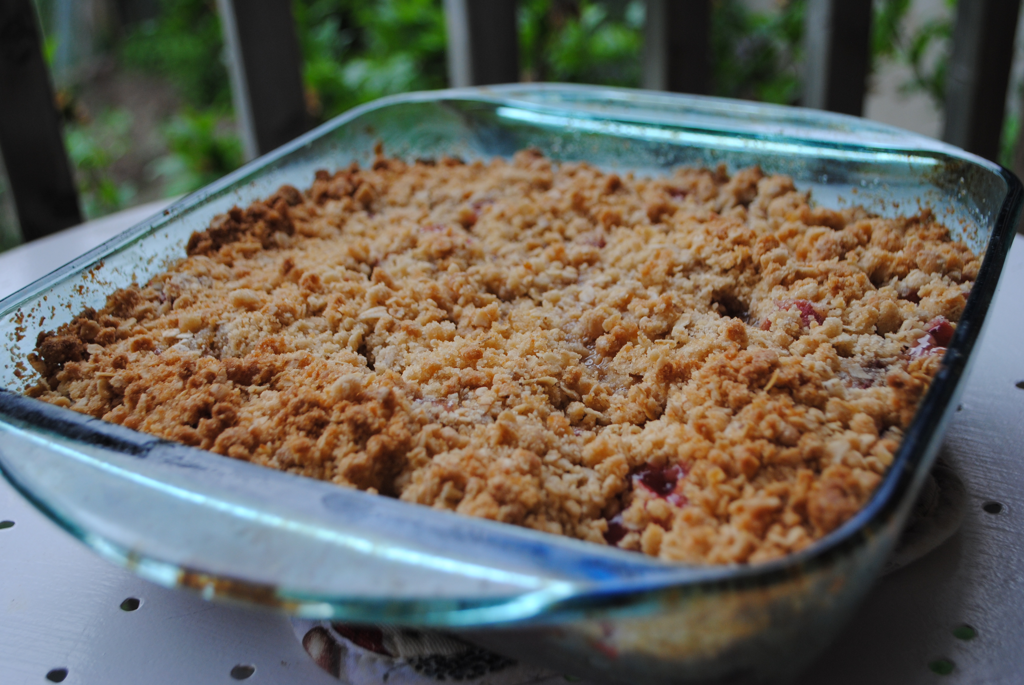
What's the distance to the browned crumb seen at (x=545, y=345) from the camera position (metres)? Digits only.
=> 0.304
